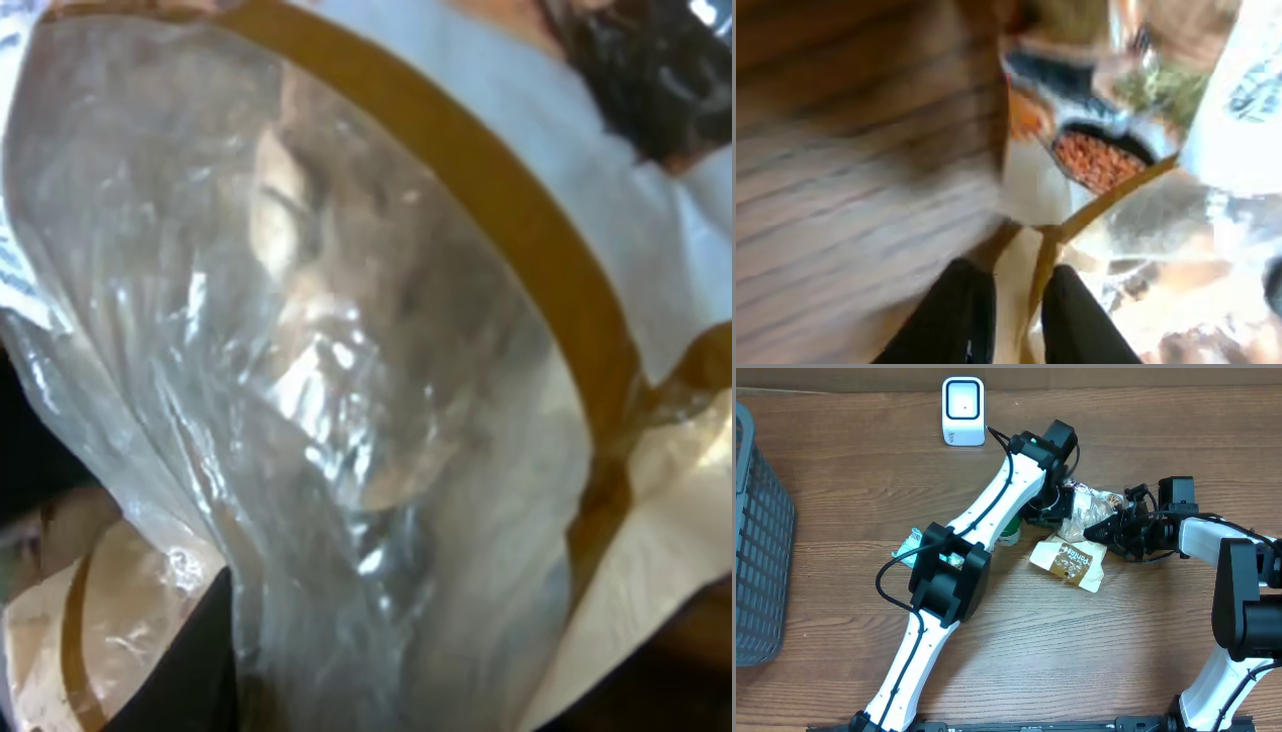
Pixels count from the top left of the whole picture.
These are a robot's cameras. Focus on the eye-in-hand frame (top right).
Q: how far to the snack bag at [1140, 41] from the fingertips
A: 51 mm
